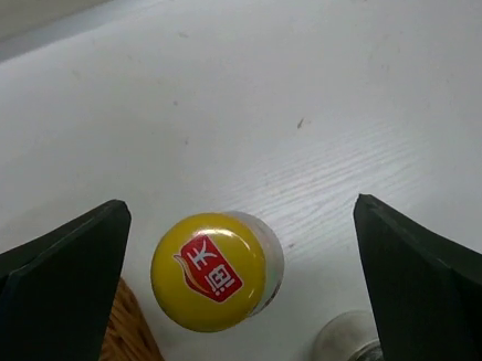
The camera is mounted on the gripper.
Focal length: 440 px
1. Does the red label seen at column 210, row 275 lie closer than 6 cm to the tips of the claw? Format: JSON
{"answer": true}
